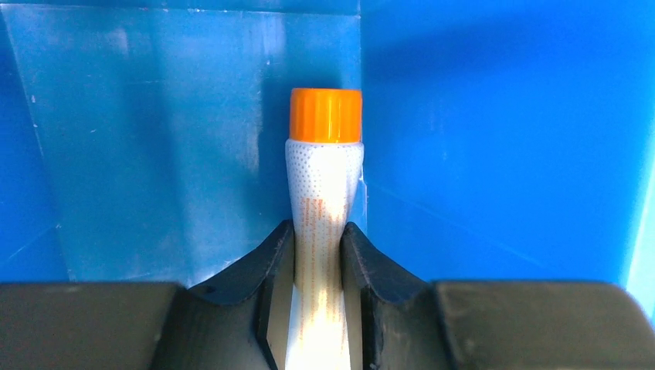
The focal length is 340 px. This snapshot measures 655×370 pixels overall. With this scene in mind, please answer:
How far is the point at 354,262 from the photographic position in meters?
0.097

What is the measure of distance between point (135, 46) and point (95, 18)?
0.046 ft

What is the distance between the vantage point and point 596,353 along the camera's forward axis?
29 millimetres

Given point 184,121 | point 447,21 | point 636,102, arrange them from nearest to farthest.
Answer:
1. point 636,102
2. point 447,21
3. point 184,121

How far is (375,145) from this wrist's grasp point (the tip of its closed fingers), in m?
0.046

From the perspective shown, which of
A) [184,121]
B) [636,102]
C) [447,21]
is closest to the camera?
[636,102]

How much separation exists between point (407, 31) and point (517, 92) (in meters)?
0.052

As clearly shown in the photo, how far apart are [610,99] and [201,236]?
0.138 m

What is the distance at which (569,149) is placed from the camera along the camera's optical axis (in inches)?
2.94

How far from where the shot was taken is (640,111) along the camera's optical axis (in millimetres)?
62

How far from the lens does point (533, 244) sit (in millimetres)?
87

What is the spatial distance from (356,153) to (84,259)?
0.369 ft

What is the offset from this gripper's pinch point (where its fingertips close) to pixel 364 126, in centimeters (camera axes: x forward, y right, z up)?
(0.7, 2.2, 4.7)

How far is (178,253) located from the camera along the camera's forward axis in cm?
14.0

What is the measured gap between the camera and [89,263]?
13.0 centimetres

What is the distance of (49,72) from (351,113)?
0.337 feet

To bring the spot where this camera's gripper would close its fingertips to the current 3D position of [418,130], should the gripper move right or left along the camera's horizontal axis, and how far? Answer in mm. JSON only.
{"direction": "right", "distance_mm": 38}

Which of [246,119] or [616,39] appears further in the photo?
[246,119]

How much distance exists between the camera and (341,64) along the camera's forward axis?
0.474 ft

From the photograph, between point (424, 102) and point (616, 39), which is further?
point (424, 102)

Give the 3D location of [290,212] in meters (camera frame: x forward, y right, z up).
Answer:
(0.153, -0.015, -0.011)

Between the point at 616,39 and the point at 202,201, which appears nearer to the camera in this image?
the point at 616,39

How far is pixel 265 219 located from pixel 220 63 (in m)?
0.067

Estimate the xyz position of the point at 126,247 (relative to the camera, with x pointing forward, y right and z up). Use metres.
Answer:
(0.133, -0.079, -0.023)

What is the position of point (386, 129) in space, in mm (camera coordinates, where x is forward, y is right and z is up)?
(141, 27, 26)

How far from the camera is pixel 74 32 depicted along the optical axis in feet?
0.364

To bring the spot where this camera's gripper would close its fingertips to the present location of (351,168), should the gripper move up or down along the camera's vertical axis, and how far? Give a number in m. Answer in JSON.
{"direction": "up", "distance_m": 0.026}
